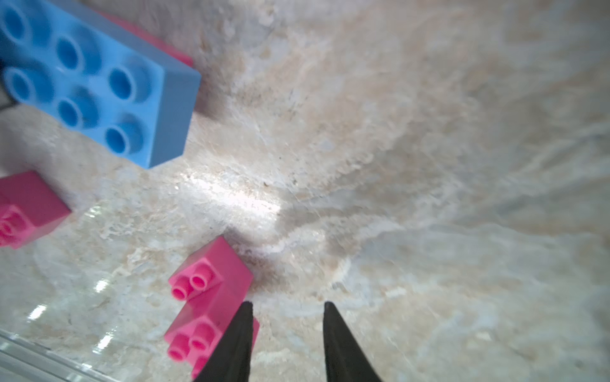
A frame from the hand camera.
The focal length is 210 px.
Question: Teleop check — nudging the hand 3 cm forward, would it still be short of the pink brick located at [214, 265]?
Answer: nope

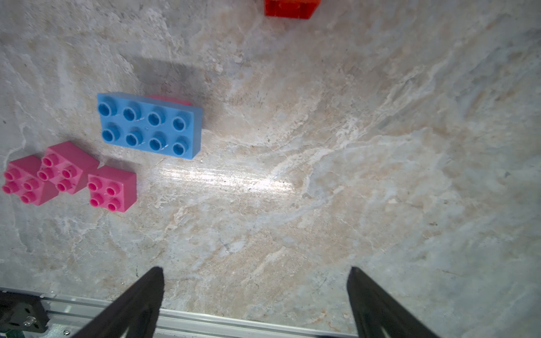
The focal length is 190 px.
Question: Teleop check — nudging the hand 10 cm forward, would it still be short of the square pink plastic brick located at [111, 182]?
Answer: nope

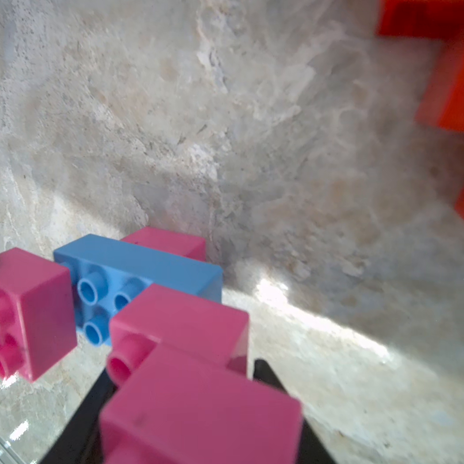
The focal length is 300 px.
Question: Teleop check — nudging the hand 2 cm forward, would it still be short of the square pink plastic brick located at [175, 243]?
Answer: yep

